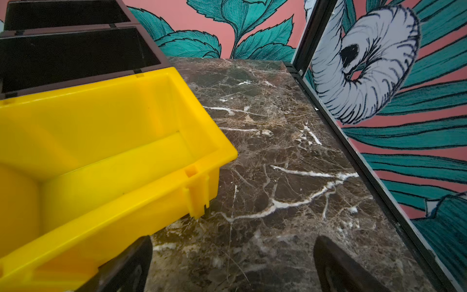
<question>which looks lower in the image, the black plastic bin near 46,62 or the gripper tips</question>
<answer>the gripper tips</answer>
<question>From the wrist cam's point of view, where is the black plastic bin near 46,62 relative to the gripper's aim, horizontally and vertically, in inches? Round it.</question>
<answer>9 left, 3 up</answer>
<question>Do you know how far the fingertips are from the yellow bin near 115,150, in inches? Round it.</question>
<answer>6</answer>
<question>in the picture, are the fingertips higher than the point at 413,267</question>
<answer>yes</answer>
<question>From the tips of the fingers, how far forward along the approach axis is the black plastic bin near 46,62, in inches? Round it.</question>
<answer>6</answer>
